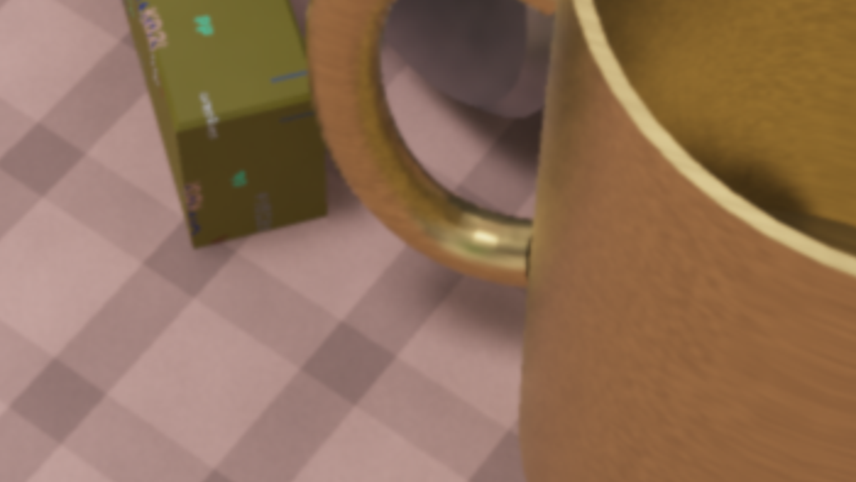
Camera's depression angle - 58 deg
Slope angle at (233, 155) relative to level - 90 deg
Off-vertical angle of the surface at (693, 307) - 0 deg
